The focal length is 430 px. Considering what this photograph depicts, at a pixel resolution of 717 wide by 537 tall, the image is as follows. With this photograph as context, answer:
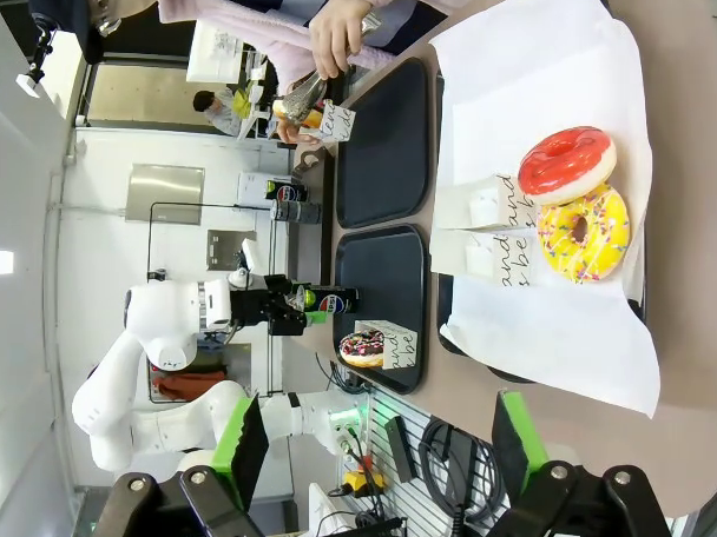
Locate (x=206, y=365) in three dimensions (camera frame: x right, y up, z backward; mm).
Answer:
(-1413, -897, -3735)

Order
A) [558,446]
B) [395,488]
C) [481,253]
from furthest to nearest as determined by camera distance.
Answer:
[395,488] → [481,253] → [558,446]

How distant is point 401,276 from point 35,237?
3657 mm

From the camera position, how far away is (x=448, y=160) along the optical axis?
0.53 m

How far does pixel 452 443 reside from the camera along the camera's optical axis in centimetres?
74.0

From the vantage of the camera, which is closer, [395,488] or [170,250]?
[395,488]

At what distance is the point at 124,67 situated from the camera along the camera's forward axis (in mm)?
3612

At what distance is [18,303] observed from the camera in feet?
8.64

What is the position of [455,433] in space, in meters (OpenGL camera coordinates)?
(0.179, -0.305, -0.732)

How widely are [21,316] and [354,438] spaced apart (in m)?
3.17

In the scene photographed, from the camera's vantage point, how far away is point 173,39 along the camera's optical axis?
3.69m

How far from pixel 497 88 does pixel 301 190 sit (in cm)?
72.5

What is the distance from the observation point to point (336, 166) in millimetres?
950

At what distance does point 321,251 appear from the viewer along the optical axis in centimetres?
100.2

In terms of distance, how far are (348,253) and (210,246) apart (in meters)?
3.45

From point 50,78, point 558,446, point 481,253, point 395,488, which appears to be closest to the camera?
point 558,446

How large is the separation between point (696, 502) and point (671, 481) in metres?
0.03

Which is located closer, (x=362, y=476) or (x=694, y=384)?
(x=694, y=384)

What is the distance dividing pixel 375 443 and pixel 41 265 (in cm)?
354.0

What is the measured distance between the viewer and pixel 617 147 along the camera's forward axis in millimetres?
320

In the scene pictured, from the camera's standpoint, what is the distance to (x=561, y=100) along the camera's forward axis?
1.246 ft

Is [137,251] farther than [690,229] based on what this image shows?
Yes

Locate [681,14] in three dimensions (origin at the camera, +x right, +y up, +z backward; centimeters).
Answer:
(28.6, 23.1, -25.1)
